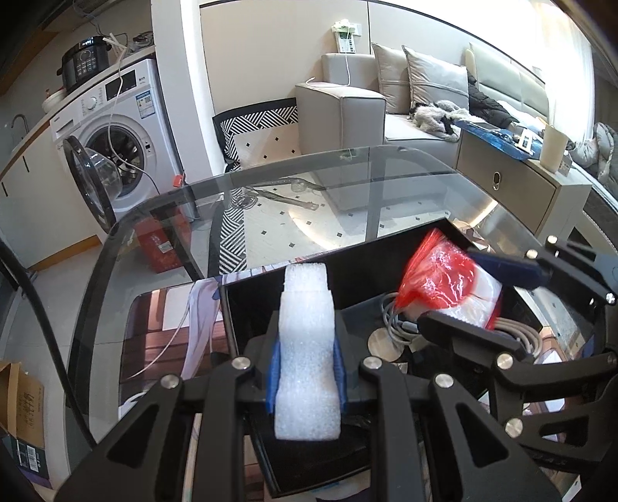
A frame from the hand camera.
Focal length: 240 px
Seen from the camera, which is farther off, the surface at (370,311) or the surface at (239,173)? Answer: surface at (239,173)
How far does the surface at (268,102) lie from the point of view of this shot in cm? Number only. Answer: 122.6
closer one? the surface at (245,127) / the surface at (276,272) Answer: surface at (276,272)
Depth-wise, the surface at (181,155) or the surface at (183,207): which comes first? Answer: surface at (183,207)
